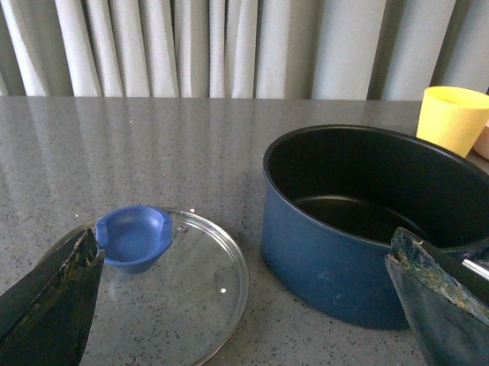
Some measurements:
1. Which way is the blue knob at pixel (134, 236) from the gripper, left or right?
left
2. State the lateral offset of the pot at pixel (339, 278) with respect to the gripper tips. Measure in cm. A rough figure will do. Digits only. Count right as positive.
8
3. If the end effector travels 5.6 centimeters straight along where it's pointed, does it stop short of the pot at pixel (339, 278)? (Y/N)
Y
